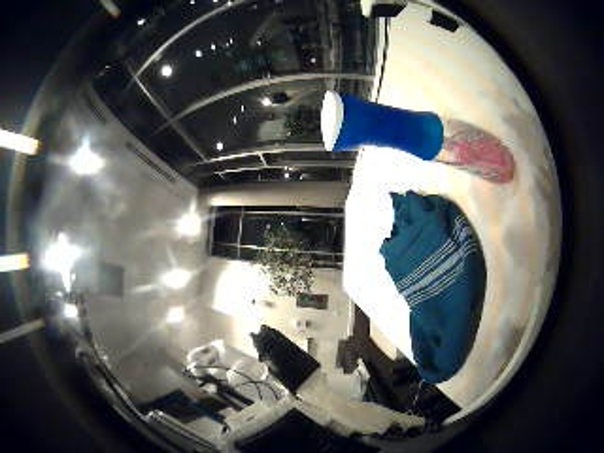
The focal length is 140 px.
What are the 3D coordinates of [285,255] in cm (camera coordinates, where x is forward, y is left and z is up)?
(258.9, 27.1, -59.5)

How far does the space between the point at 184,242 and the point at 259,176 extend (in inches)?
103.92

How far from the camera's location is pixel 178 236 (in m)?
2.86

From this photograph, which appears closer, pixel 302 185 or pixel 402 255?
pixel 402 255

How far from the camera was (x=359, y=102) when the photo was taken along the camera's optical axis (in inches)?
3.34

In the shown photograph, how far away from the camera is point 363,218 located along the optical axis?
85.9 cm

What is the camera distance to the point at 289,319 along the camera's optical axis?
9.572ft

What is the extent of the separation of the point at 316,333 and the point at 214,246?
11.824 ft

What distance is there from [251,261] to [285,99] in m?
3.71

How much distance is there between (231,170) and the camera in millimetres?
3011

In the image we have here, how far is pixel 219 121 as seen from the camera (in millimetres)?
2294

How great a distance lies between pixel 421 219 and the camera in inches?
9.13

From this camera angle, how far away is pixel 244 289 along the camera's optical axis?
3.29 meters

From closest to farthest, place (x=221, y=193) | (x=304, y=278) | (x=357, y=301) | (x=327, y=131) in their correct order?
1. (x=327, y=131)
2. (x=357, y=301)
3. (x=304, y=278)
4. (x=221, y=193)

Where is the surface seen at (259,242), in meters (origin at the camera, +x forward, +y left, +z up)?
(3.778, 1.112, -0.519)

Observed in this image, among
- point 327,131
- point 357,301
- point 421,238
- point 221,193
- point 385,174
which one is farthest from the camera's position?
point 221,193

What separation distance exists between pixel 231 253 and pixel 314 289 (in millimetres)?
2435

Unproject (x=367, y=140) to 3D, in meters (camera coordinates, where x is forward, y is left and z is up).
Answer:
(0.105, -0.056, 0.070)

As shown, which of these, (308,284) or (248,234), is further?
(248,234)

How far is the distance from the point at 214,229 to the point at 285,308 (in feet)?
10.13

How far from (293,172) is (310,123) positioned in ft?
4.27

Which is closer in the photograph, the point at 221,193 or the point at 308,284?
the point at 308,284

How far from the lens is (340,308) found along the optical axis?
9.566 feet
